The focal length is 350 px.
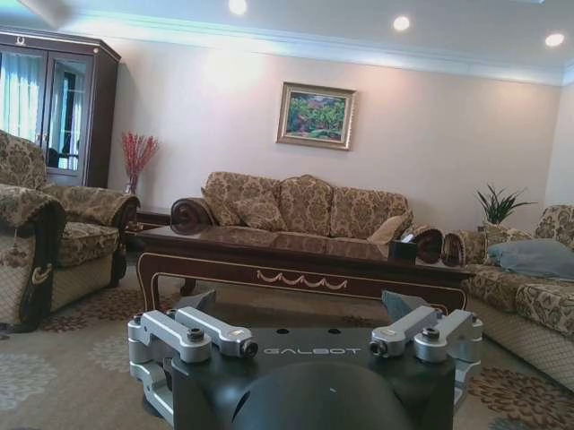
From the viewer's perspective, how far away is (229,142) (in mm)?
3806

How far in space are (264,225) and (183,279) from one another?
0.853m

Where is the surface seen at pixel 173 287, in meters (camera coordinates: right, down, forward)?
(-0.820, 0.524, 2.635)

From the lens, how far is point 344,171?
3806 millimetres

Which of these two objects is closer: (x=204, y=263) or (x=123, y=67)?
(x=204, y=263)

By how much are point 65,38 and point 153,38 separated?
2.736 feet

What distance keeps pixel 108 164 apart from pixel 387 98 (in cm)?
308.6

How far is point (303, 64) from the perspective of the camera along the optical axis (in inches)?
147.83

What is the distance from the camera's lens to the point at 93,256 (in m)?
2.010

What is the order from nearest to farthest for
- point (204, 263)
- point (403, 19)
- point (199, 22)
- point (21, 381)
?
1. point (21, 381)
2. point (204, 263)
3. point (403, 19)
4. point (199, 22)

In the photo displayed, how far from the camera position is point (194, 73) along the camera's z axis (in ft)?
12.341

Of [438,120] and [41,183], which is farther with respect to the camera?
[438,120]

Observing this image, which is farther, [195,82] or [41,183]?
[195,82]

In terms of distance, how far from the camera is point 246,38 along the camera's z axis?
3.736 metres

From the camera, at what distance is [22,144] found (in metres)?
2.257

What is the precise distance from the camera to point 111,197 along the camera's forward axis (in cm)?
236.0

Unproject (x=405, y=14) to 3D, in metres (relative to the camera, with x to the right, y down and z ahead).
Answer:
(1.128, -1.864, 3.197)

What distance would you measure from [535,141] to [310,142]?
2.437 metres

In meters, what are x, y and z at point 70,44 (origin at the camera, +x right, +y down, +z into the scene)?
(-2.030, -1.659, 3.329)

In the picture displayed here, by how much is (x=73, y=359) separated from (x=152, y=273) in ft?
1.609

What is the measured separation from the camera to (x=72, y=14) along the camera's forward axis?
374.9cm

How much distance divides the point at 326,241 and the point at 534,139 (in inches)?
117.62

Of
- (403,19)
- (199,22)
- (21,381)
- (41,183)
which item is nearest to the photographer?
(21,381)
